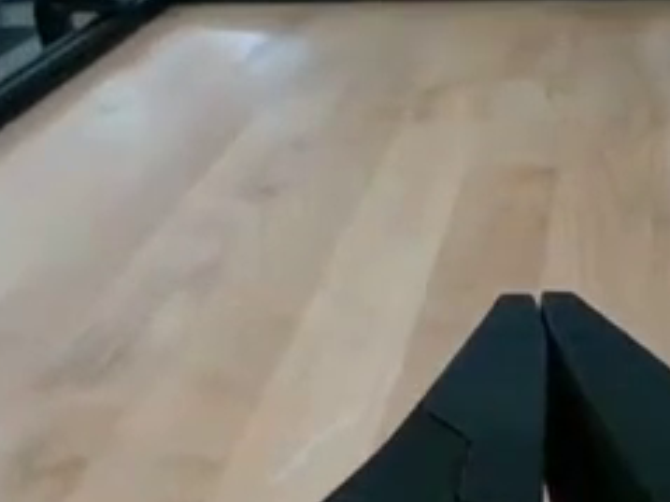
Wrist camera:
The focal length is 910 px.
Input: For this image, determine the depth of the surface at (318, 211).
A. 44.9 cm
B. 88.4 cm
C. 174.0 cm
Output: A
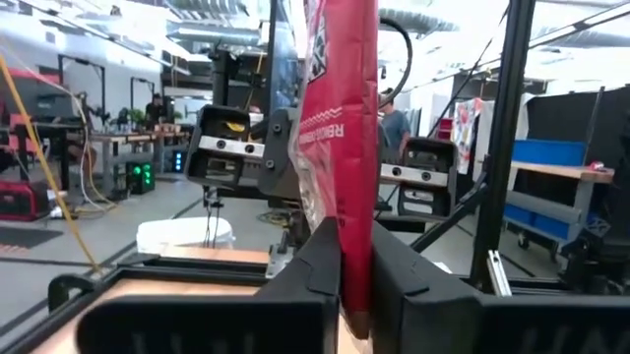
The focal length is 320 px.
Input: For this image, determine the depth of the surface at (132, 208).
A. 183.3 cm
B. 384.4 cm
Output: B
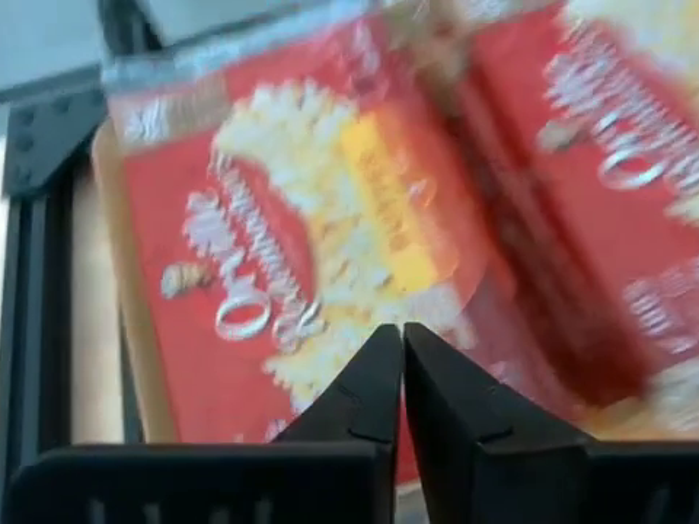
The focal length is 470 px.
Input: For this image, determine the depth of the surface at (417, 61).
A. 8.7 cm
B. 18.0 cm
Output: B
